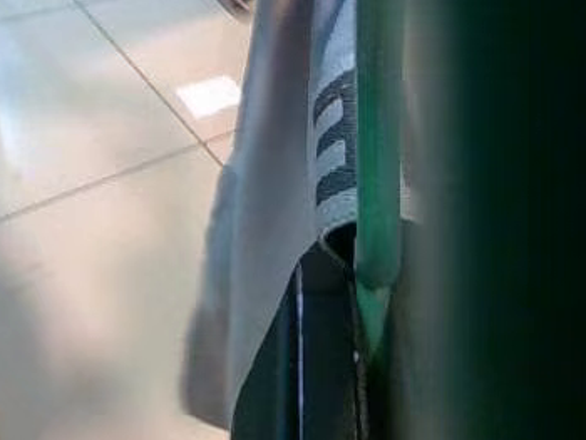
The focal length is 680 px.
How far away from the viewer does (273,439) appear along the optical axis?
7.3cm

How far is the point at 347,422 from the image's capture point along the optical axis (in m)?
0.07

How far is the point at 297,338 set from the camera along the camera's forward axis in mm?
81

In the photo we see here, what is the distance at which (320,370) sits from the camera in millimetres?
78

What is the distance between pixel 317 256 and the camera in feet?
0.30

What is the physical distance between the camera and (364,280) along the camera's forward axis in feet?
0.31

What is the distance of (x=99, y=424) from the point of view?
37.94 inches
